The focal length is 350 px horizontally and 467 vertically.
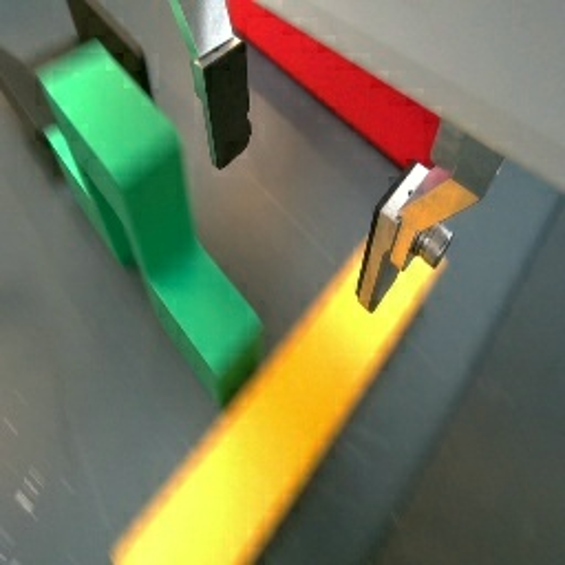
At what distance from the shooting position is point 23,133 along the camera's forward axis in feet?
0.905

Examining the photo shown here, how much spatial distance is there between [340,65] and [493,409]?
0.221 meters

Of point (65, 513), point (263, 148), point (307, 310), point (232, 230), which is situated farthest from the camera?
point (263, 148)

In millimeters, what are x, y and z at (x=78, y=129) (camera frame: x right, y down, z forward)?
(-81, -47, 140)

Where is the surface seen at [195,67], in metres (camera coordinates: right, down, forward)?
(-0.037, -0.073, 0.155)

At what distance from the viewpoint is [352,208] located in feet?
0.871

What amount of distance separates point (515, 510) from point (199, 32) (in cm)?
20.7

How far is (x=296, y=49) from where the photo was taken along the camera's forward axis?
0.309 meters

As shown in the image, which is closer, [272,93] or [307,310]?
[307,310]

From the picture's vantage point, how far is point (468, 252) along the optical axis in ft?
0.837

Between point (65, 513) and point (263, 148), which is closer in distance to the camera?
point (65, 513)

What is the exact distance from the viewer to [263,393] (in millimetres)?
165

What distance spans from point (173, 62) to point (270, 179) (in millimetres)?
145

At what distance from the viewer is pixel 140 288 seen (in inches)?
8.89

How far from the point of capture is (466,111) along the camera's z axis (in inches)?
2.38

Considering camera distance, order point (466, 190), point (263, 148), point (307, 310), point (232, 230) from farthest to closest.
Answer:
point (263, 148)
point (232, 230)
point (307, 310)
point (466, 190)

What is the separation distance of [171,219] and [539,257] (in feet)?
0.831

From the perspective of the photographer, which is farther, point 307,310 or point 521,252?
point 521,252

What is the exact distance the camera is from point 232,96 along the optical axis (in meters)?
0.169

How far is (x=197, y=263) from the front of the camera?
18.2 centimetres

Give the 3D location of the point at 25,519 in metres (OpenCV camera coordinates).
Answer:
(-0.124, 0.088, 0.169)

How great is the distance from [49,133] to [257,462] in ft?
0.650

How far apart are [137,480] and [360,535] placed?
0.118 metres
